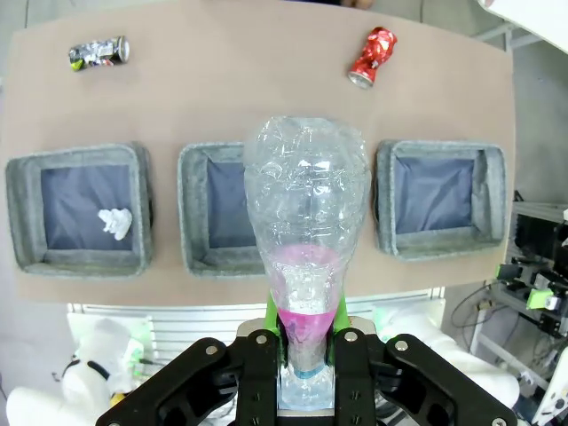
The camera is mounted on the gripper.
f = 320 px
Give the 3D distance separating the table at <240, 88> and the dark can at <98, 53>. I need it in cm. Round it. Tell me briefly.
Answer: Straight line: 28 cm.
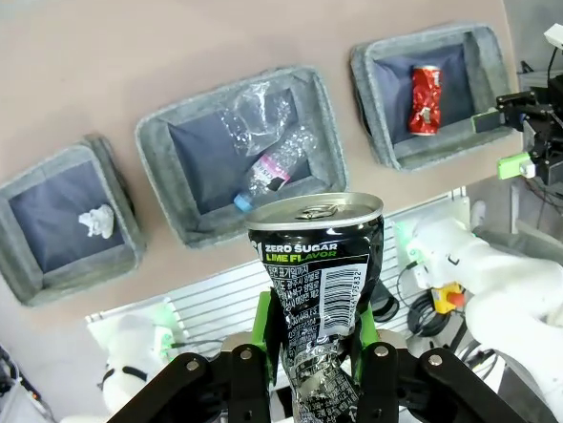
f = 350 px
Give the 3D distance separating the crushed dark can at <316, 276> and the spot at pixel <474, 195>. I need it in cm. Round it. Tell me briefly.
Answer: Straight line: 198 cm.
